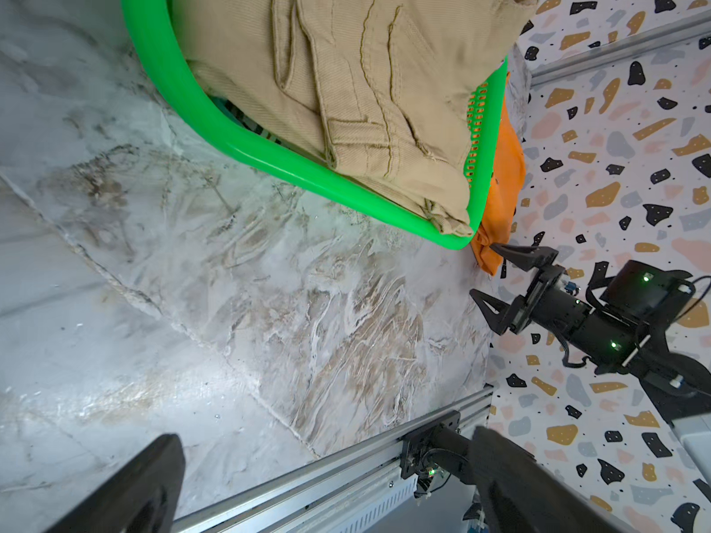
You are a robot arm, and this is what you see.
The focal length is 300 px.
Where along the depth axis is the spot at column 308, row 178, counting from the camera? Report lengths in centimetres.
roughly 18.4 centimetres
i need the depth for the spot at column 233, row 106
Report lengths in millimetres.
roughly 174 millimetres
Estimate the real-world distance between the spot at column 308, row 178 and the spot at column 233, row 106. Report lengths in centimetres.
roughly 5.9 centimetres
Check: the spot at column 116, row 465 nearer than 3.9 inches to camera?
no
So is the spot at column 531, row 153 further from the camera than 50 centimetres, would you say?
yes
